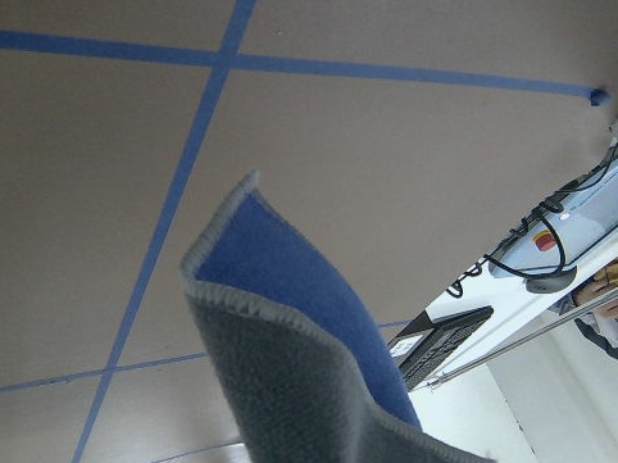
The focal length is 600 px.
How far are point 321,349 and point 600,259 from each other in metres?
1.257

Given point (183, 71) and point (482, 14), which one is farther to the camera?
point (482, 14)

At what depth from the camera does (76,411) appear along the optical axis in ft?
2.141

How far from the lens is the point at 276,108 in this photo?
362mm

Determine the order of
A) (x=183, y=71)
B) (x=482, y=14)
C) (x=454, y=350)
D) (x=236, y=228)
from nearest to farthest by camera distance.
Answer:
1. (x=236, y=228)
2. (x=183, y=71)
3. (x=482, y=14)
4. (x=454, y=350)

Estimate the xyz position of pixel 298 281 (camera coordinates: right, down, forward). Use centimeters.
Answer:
(-0.4, 1.6, 19.2)

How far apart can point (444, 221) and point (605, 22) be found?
0.231 metres

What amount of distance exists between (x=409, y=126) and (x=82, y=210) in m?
0.231

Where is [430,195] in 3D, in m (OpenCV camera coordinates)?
(0.107, -0.032, 0.529)

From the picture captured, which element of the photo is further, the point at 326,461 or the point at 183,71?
the point at 183,71

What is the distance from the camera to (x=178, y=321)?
55.9cm

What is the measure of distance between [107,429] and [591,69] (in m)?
0.656

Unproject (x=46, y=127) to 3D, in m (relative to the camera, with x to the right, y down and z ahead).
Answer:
(-0.138, -0.055, 0.309)

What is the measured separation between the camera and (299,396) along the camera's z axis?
159 millimetres

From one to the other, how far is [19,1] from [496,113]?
1.105ft

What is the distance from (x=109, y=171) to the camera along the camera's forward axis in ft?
1.165

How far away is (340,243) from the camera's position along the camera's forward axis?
543 mm

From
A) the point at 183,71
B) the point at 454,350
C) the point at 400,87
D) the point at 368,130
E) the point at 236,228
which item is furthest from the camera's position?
the point at 454,350

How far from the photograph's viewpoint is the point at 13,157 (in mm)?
318

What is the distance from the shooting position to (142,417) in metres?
0.748

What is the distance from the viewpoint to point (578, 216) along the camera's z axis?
92.0cm

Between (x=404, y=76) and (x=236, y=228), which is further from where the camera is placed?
(x=404, y=76)

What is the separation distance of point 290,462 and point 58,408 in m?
0.547
